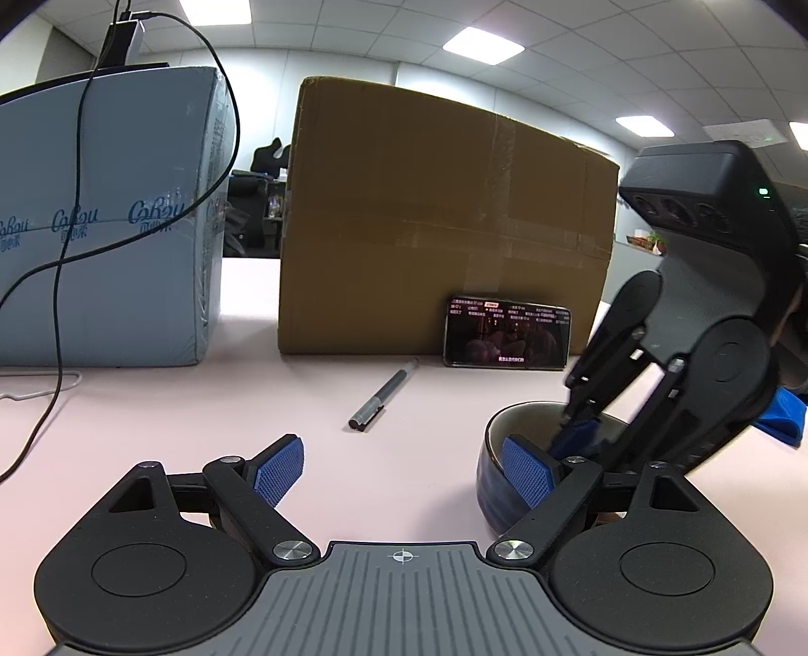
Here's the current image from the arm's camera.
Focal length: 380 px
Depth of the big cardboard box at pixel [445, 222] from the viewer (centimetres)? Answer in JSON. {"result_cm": 36.4}
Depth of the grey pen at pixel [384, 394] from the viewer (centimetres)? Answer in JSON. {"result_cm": 31.0}
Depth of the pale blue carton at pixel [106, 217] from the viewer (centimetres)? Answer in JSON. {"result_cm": 23.1}
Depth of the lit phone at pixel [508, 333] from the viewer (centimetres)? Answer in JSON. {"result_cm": 40.7}
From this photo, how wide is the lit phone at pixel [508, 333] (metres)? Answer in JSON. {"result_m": 0.075}
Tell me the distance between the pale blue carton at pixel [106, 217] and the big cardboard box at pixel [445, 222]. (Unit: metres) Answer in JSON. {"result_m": 0.322}
